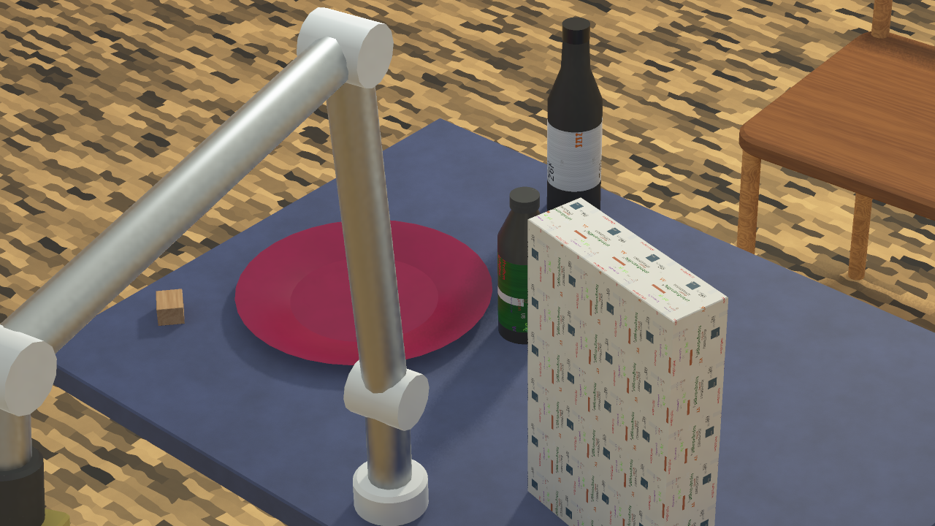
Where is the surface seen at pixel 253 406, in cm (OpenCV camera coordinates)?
(-21.1, 14.1, 218.9)

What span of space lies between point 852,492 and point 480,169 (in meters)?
0.68

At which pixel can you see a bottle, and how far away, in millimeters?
(574, 123), 2389 millimeters

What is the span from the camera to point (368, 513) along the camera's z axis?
6.661ft

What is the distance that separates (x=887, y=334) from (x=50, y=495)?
1.50 meters

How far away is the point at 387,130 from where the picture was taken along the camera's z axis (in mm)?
4192

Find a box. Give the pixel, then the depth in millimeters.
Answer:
(620, 375), 1870 millimeters

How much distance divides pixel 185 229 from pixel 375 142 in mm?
247

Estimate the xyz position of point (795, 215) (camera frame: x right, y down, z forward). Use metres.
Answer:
(0.579, -0.084, 3.924)

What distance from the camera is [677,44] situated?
445.6 cm

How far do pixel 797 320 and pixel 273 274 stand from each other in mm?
553

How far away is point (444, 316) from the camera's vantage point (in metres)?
2.30

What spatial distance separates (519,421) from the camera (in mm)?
2164

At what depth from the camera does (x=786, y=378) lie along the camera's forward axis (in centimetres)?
221.5

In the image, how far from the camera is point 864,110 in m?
3.31

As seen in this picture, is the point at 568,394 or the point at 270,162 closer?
the point at 568,394

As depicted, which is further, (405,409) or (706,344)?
(405,409)

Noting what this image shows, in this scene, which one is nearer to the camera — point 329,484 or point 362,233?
point 362,233

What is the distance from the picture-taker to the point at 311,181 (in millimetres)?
4043
